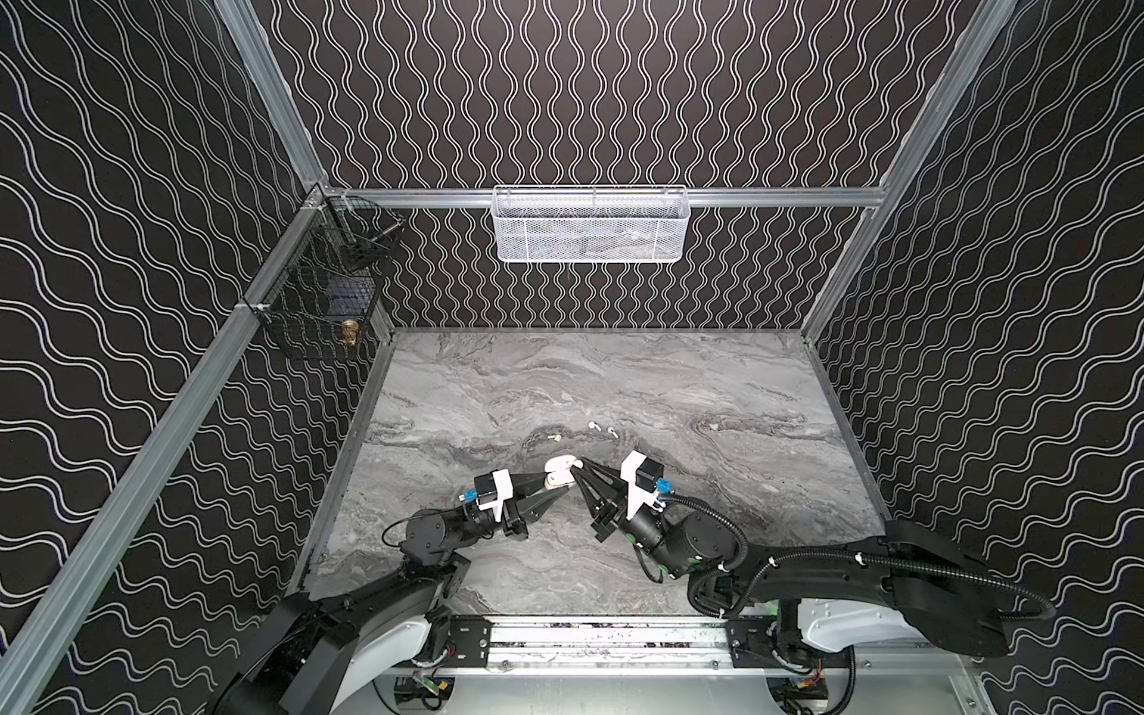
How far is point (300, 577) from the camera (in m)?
0.876
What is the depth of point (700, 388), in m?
1.111
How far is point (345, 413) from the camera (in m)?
1.080
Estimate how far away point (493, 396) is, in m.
1.090
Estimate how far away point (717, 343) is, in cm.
121.1
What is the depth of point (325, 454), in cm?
98.3
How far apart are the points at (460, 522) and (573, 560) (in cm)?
30.6
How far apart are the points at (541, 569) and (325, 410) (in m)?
0.583
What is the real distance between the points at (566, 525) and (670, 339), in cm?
58.4
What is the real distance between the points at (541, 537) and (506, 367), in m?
0.454
